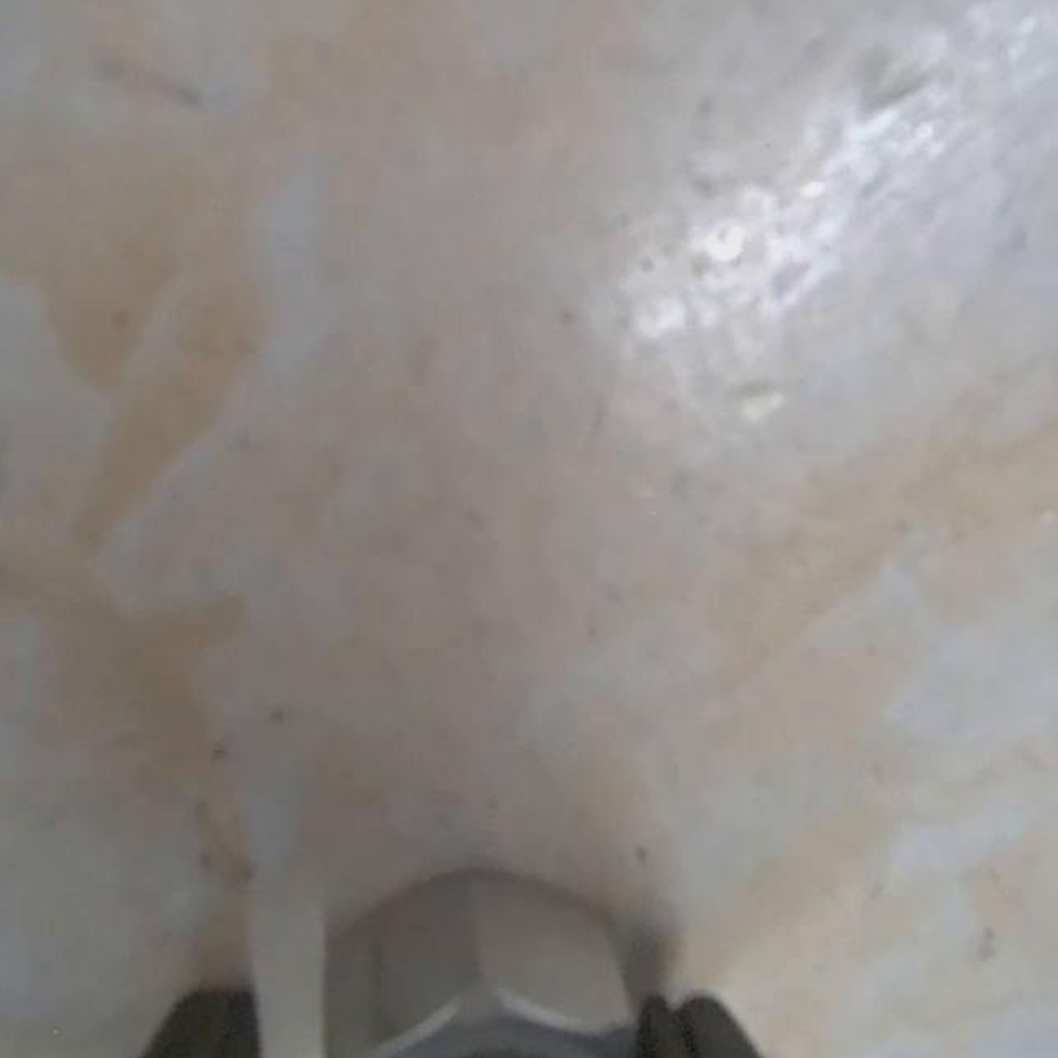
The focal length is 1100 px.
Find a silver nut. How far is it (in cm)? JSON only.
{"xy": [473, 977], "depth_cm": 8.1}
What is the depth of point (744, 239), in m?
0.069
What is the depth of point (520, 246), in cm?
6.8
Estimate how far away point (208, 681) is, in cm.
7.8
